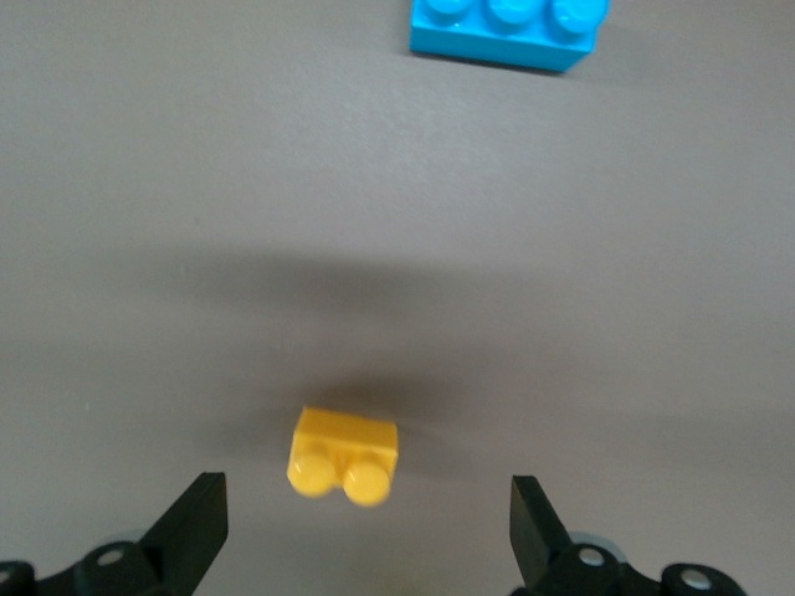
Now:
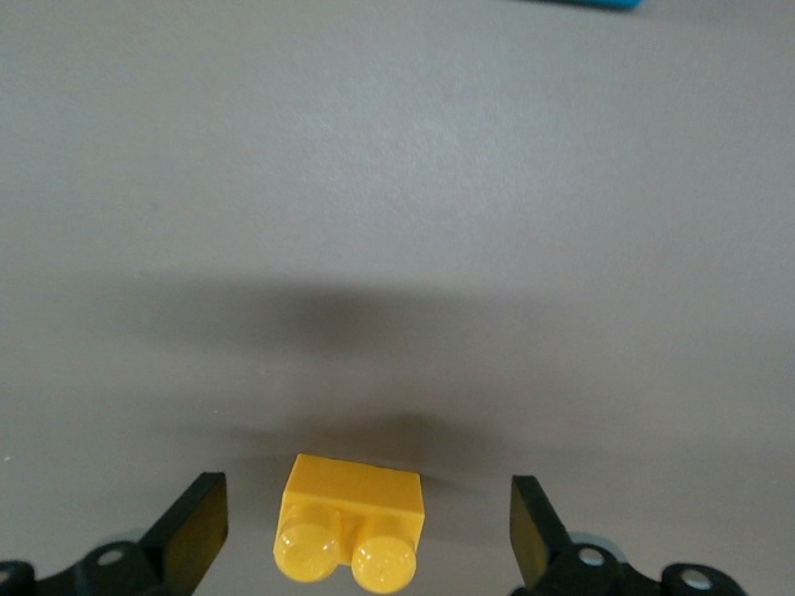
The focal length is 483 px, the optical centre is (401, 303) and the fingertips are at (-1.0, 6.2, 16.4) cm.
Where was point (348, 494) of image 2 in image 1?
[342, 435]
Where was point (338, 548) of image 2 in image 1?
[334, 473]
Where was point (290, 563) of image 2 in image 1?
[299, 482]
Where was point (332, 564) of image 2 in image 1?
[330, 484]
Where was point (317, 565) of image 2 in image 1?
[319, 485]
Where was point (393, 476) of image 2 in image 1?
[376, 424]
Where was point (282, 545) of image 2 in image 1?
[294, 470]
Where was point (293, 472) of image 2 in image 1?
[301, 418]
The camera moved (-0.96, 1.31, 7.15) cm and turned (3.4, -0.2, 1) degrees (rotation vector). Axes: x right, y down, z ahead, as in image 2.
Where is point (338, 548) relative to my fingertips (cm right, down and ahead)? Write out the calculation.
Same point in image 1: (334, 473)
Lens distortion: small
Corrected for the turn = (334, 473) rotated by (-3.4, 0.2, -1) degrees = (337, 507)
Parallax in y = 507 - 548 = -41 px
Pixels from centre = 507 - 303 = 204 px
Depth = (focal length * move down - pixels from centre * move ahead) / parallax = (483 * 1.31 - 204 * 7.15) / (-41) = (632.73 - 1458.6) / (-41) = -825.87 / (-41) = 20.1 cm
Right of the camera = (x - centre x) * depth / focal length = (338 - 401) * 20.1 / 483 = -2.6 cm
Down from the camera = (y - centre y) * depth / focal length = (548 - 303) * 20.1 / 483 = 10.2 cm
From the fingertips = (right, down, depth) - fingertips = (-2.6, 10.2, 20.1) - (-1.0, 6.2, 16.4) = (-1.6, 4.0, 3.7) cm
Would the fingertips close on that exact spot? no
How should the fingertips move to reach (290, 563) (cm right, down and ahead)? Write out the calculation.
Same point in image 1: (299, 482)
Lens distortion: small
Corrected for the turn = (299, 482) rotated by (-3.4, 0.2, -1) degrees = (302, 517)
Parallax in y = 517 - 563 = -46 px
Pixels from centre = 517 - 303 = 214 px
Depth = (focal length * move down - pixels from centre * move ahead) / parallax = (483 * 1.31 - 214 * 7.15) / (-46) = (632.73 - 1530.1) / (-46) = -897.37 / (-46) = 19.5 cm
Right of the camera = (x - centre x) * depth / focal length = (290 - 401) * 19.5 / 483 = -4.5 cm
Down from the camera = (y - centre y) * depth / focal length = (563 - 303) * 19.5 / 483 = 10.5 cm
From the fingertips = (right, down, depth) - fingertips = (-4.5, 10.5, 19.5) - (-1.0, 6.2, 16.4) = (-3.5, 4.3, 3.1) cm
Would the fingertips close on that exact spot? no
